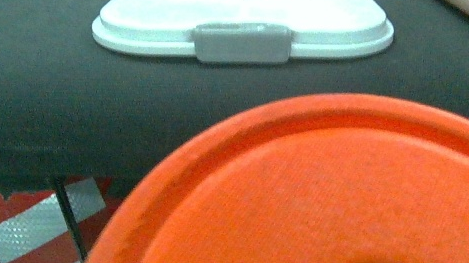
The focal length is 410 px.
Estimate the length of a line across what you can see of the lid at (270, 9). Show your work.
Physical size: about 21.6 cm
Endpoints: (102, 8), (383, 11)
Size in pixels = sqrt((383 - 102)^2 + (11 - 8)^2) = 281 px
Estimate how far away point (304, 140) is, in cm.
7.5
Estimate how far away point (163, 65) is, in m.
0.279
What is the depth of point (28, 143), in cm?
25.0
